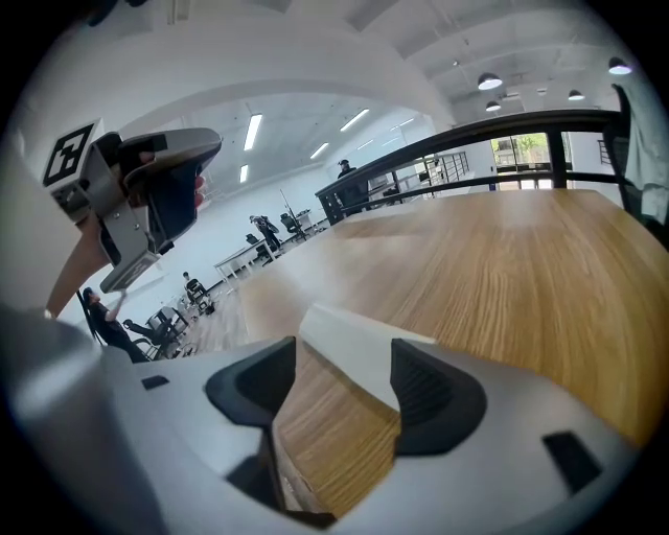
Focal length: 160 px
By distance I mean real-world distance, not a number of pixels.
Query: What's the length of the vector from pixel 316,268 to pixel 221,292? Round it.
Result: 481 cm
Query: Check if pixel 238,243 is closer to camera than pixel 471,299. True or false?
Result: false
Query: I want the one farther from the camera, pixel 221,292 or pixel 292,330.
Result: pixel 221,292
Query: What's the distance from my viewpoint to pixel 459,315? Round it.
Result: 14 cm
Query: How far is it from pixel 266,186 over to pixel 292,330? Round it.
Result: 661 cm
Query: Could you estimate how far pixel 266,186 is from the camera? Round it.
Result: 542 cm
